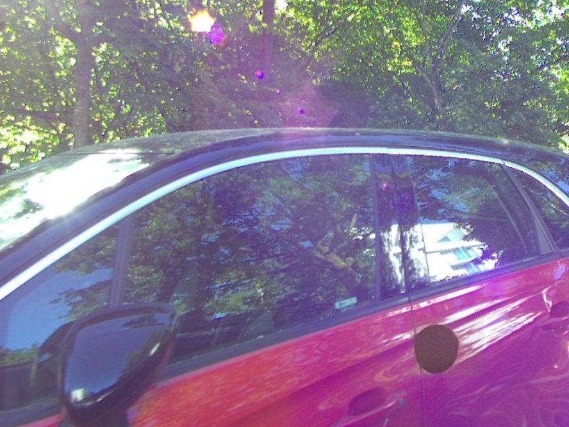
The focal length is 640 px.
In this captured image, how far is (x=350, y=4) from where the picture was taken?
31.3 feet

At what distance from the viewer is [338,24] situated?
34.2ft

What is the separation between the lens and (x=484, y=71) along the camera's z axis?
7636 mm

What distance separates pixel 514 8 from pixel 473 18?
0.72m

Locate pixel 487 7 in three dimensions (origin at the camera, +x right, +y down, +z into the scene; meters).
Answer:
(3.25, -3.16, 9.65)

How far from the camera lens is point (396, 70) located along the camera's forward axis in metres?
11.8

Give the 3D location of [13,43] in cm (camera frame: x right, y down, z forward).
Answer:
(-391, -240, 945)

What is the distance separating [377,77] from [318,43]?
184 centimetres

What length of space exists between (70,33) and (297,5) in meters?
5.16

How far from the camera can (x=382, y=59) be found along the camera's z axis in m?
11.6

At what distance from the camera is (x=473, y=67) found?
7581 millimetres

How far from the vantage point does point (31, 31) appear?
360 inches

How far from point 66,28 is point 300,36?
17.5 ft

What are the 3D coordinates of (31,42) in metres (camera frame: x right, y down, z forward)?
(-3.33, -2.19, 8.57)

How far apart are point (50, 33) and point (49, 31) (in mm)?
41

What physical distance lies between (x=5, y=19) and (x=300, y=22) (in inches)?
167

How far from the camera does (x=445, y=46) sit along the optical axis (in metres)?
9.81

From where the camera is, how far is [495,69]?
765cm
